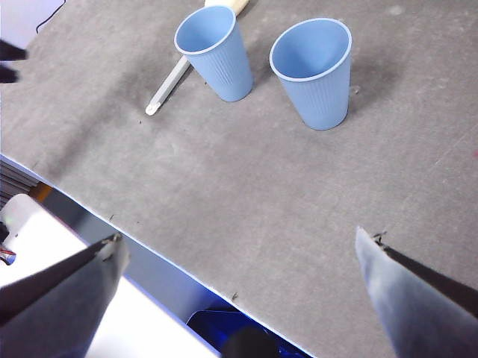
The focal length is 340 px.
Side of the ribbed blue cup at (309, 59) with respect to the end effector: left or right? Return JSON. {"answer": "right"}
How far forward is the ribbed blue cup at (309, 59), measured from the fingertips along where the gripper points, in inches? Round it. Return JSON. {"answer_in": 12}
